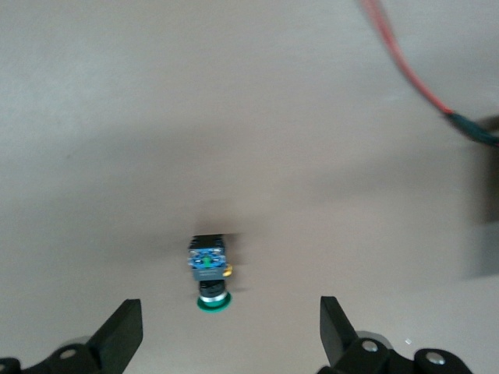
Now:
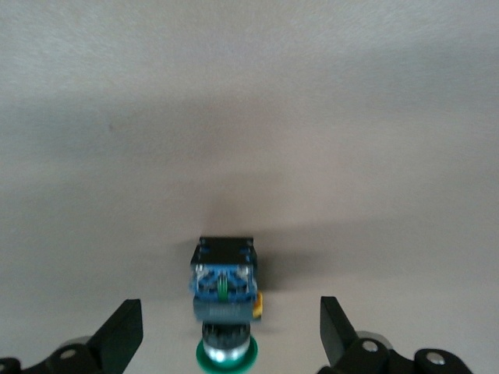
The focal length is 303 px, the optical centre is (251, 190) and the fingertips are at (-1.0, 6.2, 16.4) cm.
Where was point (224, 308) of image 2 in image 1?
[209, 272]
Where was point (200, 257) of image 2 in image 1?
[193, 246]
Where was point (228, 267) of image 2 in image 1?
[209, 249]
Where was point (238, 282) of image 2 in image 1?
[215, 257]
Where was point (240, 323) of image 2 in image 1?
[219, 279]
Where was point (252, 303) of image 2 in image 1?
[224, 268]
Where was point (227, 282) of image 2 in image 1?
[209, 257]
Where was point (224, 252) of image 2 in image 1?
[206, 242]
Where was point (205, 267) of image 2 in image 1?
[196, 250]
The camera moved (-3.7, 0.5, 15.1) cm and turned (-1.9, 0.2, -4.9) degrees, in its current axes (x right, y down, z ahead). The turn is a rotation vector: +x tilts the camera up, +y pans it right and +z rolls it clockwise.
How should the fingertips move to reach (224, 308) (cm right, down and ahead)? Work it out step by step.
Same point in image 1: (209, 272)
Lens distortion: small
With the camera's turn undone = (209, 272) rotated by (1.9, -0.2, 4.9) degrees = (202, 257)
Parallax in y = 257 - 308 = -51 px
Pixels from centre = 257 - 190 = 67 px
Depth = (focal length * move down - pixels from centre * move ahead) / parallax = (303 * 0.5 - 67 * 15.1) / (-51) = (151.5 - 1011.7) / (-51) = -860.2 / (-51) = 16.9 cm
Right of the camera = (x - centre x) * depth / focal length = (224 - 251) * 16.9 / 303 = -1.5 cm
Down from the camera = (y - centre y) * depth / focal length = (308 - 190) * 16.9 / 303 = 6.6 cm
From the fingertips = (right, down, depth) - fingertips = (-1.5, 6.6, 16.9) - (-1.0, 6.2, 16.4) = (-0.5, 0.4, 0.5) cm
Would the fingertips close on that exact spot? yes
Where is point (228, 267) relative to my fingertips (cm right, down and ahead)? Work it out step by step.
Same point in image 1: (209, 249)
Lens distortion: small
With the camera's turn undone = (209, 249) rotated by (1.9, -0.2, 4.9) degrees = (204, 235)
Parallax in y = 235 - 267 = -32 px
Pixels from centre = 235 - 190 = 45 px
Depth = (focal length * move down - pixels from centre * move ahead) / parallax = (303 * 0.5 - 45 * 15.1) / (-32) = (151.5 - 679.5) / (-32) = -528 / (-32) = 16.5 cm
Right of the camera = (x - centre x) * depth / focal length = (228 - 251) * 16.5 / 303 = -1.3 cm
Down from the camera = (y - centre y) * depth / focal length = (267 - 190) * 16.5 / 303 = 4.2 cm
From the fingertips = (right, down, depth) - fingertips = (-1.3, 4.2, 16.5) - (-1.0, 6.2, 16.4) = (-0.3, -2.0, 0.1) cm
Would the fingertips close on that exact spot? no
